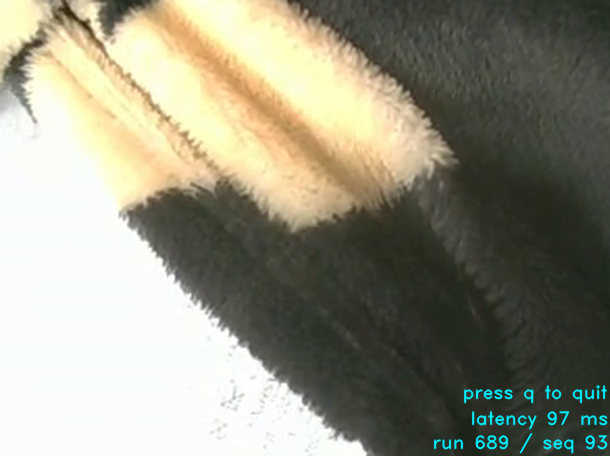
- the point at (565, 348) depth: 13.4 centimeters
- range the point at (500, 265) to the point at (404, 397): 2.9 centimeters
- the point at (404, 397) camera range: 12.7 centimeters
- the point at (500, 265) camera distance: 13.6 centimeters
